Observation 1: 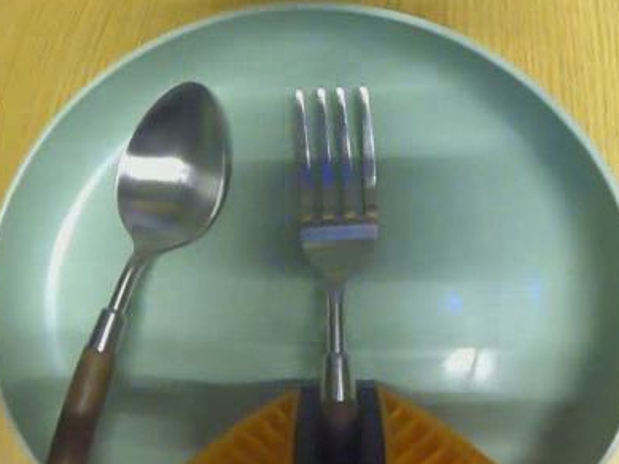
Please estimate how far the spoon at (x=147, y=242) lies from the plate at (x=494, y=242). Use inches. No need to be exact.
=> 4
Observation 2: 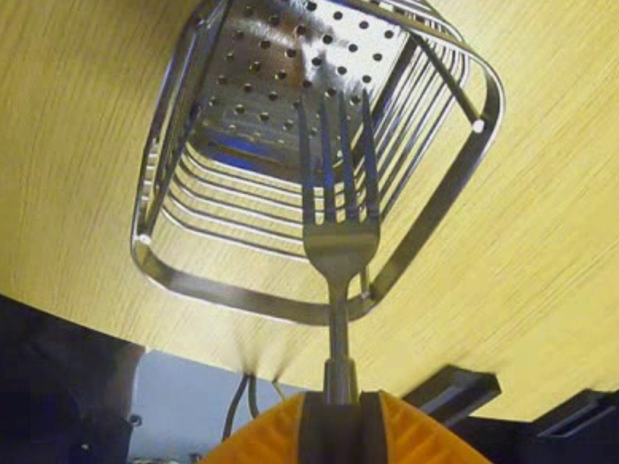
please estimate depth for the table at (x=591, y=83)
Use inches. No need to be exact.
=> 8
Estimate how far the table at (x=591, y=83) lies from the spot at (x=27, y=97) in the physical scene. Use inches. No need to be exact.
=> 10
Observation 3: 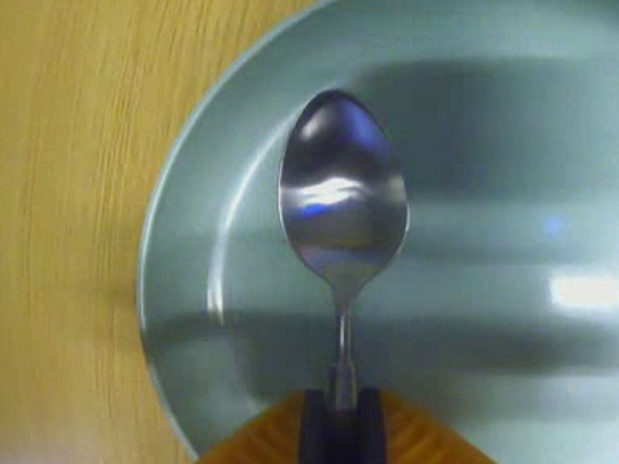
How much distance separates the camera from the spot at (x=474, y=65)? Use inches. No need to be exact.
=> 5
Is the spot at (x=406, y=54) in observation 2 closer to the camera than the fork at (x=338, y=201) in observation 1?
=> no
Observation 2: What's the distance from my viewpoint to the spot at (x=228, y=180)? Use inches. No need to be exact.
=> 9
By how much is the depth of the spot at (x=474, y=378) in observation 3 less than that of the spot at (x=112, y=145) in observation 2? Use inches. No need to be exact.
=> 3
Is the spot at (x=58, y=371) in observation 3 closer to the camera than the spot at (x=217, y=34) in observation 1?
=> no
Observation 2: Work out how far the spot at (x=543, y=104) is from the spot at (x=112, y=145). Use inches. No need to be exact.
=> 8
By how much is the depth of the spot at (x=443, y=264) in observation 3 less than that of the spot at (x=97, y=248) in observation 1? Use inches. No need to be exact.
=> 1
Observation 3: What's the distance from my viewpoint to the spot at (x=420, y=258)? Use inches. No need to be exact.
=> 6
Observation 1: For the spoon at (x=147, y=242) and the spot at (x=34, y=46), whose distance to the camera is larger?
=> spot at (x=34, y=46)
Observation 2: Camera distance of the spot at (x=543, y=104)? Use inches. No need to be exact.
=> 8
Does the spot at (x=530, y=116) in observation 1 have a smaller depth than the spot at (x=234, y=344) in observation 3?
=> yes
